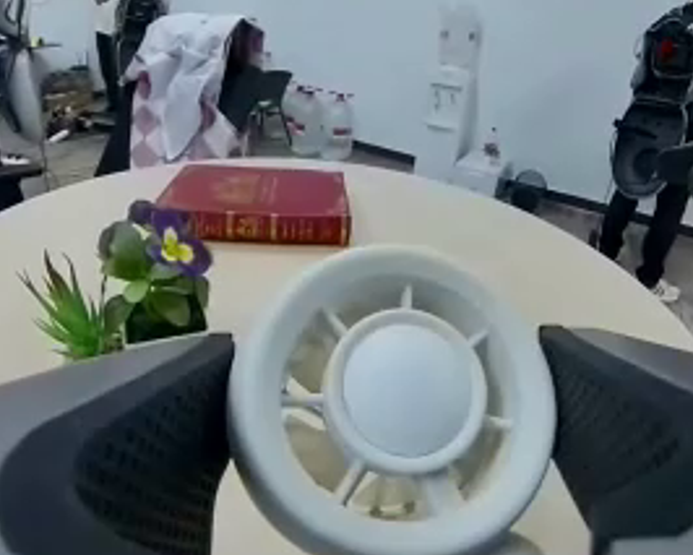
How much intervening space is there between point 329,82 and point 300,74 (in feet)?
1.022

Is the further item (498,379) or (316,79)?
(316,79)

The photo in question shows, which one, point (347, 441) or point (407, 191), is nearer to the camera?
point (347, 441)

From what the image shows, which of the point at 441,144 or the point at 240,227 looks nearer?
the point at 240,227

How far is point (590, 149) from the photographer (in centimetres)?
228.8

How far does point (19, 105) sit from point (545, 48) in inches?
116.00

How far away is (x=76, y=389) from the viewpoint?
0.226 feet

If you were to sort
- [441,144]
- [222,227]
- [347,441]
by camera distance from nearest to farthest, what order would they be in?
[347,441], [222,227], [441,144]

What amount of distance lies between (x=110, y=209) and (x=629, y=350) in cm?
68.1

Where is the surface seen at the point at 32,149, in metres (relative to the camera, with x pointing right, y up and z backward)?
(-2.466, 0.799, -2.552)

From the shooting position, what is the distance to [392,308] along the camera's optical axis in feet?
0.321

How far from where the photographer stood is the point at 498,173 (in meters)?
2.374

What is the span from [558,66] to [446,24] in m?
0.839

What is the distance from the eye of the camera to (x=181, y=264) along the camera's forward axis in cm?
28.7

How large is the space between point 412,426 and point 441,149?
281.0 cm

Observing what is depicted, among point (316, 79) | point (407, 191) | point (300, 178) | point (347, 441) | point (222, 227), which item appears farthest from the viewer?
point (316, 79)

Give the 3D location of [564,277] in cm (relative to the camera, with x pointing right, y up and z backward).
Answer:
(31.5, -1.5, -54.0)

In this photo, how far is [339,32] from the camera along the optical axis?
9.049 ft

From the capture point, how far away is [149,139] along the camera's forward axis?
3.345 ft

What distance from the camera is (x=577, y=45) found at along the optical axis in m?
1.994

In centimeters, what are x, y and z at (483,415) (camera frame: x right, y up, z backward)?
(2.8, -3.0, -8.3)

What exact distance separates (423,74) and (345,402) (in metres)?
2.987

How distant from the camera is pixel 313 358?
9.2cm
